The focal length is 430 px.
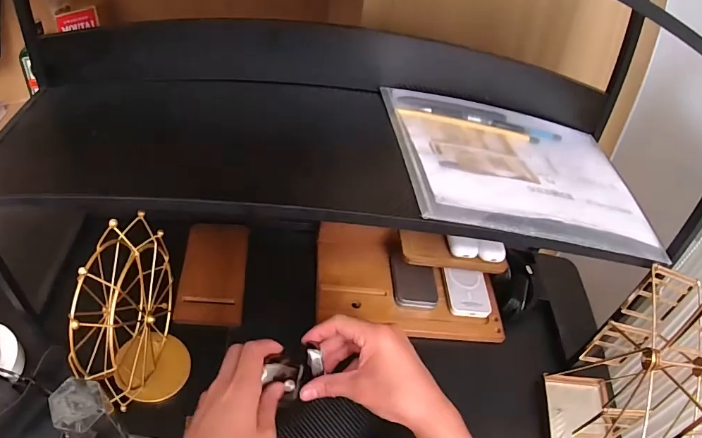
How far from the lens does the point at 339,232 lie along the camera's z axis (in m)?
0.651

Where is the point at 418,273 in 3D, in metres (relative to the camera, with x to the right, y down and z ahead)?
(0.098, 0.074, 0.608)

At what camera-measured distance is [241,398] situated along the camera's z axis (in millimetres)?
323

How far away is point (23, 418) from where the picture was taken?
12.93 inches

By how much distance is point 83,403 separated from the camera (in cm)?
23.5

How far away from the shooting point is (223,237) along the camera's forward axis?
24.30 inches

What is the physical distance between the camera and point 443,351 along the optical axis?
1.928 ft

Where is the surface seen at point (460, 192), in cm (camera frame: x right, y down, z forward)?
(9.6, -2.5, 36.9)

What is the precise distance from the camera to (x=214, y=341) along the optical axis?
1.633ft

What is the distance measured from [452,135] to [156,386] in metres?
0.437

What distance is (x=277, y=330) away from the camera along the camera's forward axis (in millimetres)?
523

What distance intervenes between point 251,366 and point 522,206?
0.284m

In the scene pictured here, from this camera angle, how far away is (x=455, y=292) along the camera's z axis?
0.606 m

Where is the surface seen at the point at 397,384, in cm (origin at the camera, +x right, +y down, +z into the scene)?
(4.6, 14.0, 35.8)

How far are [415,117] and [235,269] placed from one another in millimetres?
315

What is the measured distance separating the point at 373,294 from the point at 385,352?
8.57 inches
